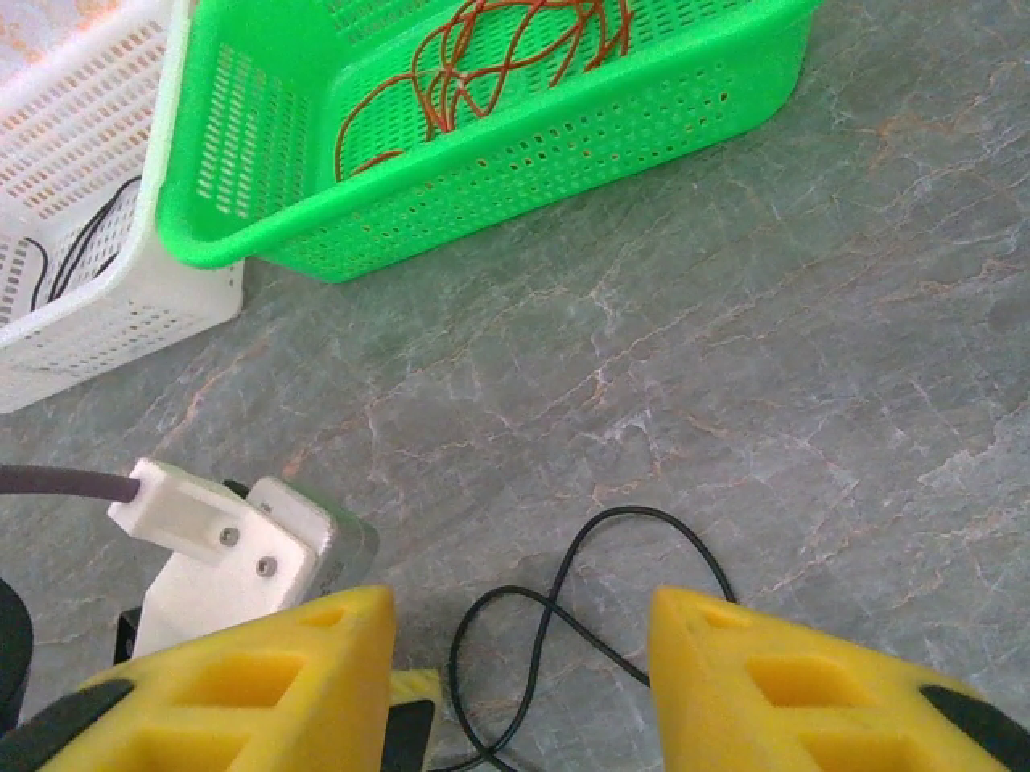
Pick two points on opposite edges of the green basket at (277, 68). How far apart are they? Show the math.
Actual span ≈ 31.0 cm
Opposite edges: (173, 140), (718, 140)
Span in pixels = 718 − 173 = 545 px
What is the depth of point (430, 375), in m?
0.352
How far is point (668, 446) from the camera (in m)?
0.281
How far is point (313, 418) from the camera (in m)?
0.380
